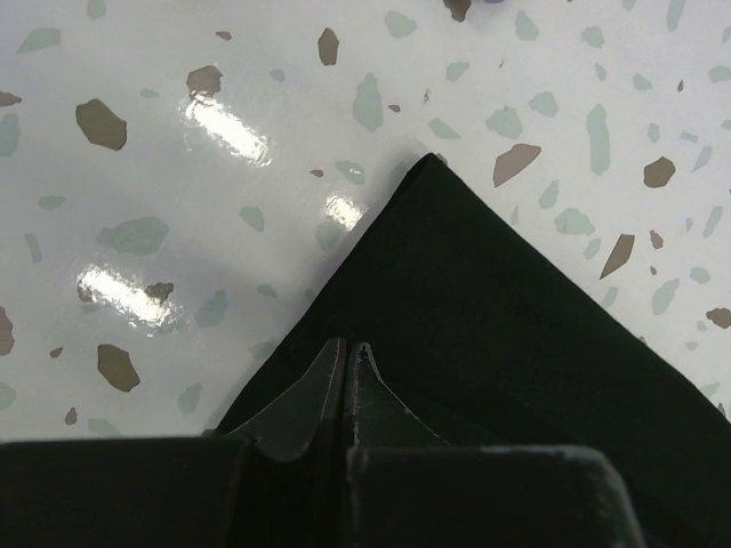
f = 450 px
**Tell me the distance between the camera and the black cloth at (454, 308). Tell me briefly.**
Maybe 20.0 cm.

